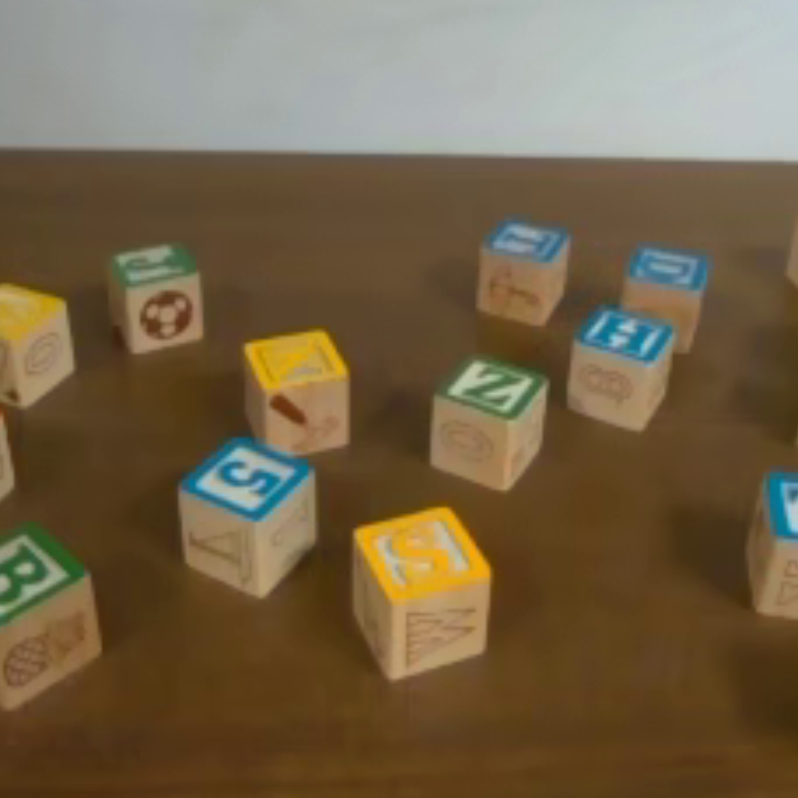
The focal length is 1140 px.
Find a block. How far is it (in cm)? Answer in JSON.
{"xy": [414, 558], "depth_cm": 31.1}
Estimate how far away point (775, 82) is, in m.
0.613
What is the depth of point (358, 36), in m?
0.593
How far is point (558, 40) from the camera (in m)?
0.596
